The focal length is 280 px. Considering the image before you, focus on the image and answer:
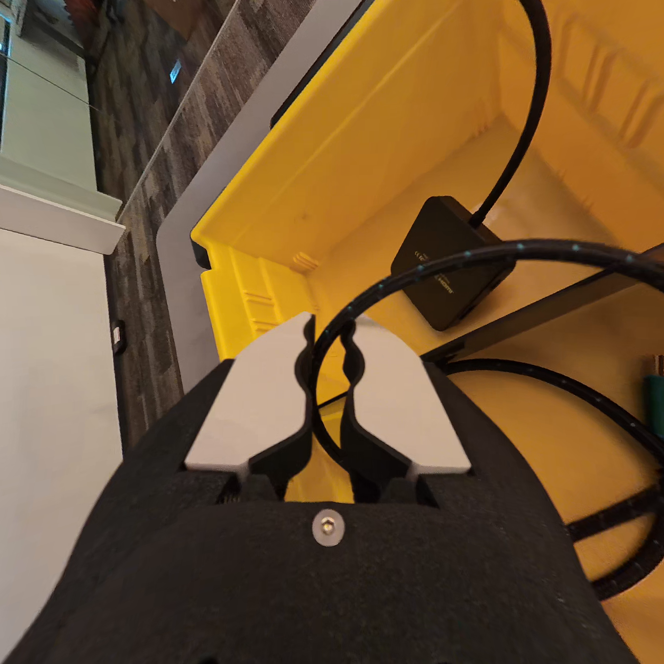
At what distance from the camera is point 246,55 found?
1.659m

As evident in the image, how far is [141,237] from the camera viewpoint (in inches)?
93.61

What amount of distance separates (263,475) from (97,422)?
2702mm

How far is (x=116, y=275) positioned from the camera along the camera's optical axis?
103.89 inches

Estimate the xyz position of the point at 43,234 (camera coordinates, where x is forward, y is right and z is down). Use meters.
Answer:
(2.362, -2.444, -0.828)

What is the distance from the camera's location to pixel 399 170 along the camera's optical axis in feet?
0.640

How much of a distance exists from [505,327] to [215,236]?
0.188m

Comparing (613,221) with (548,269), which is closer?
(613,221)

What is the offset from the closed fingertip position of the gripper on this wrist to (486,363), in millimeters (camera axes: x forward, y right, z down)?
(16, 90, 27)

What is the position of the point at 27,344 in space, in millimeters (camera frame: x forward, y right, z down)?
(1992, -2178, 88)

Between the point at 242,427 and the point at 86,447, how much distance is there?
2.640 metres

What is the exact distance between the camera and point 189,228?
402mm

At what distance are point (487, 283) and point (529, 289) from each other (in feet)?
0.136

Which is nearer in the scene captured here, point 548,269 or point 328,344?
point 328,344

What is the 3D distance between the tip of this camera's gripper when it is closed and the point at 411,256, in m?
0.075

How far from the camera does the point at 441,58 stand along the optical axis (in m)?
0.143

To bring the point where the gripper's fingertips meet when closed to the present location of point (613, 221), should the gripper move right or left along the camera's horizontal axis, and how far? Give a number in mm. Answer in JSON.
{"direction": "right", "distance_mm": 140}

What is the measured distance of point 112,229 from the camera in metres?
2.547

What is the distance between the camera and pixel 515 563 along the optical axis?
46 millimetres

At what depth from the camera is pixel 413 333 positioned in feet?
0.656

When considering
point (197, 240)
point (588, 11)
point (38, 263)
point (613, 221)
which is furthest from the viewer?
point (38, 263)

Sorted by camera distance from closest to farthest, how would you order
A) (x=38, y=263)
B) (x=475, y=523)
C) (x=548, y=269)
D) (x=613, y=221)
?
(x=475, y=523), (x=613, y=221), (x=548, y=269), (x=38, y=263)

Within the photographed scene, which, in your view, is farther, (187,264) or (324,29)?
(187,264)

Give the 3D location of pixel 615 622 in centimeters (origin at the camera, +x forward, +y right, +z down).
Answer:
(13.4, 13.6, 14.0)

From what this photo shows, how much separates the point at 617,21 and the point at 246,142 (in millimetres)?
346

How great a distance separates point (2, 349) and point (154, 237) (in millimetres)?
1237

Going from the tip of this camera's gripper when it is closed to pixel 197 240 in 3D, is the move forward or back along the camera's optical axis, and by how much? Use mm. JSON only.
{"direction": "forward", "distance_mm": 49}
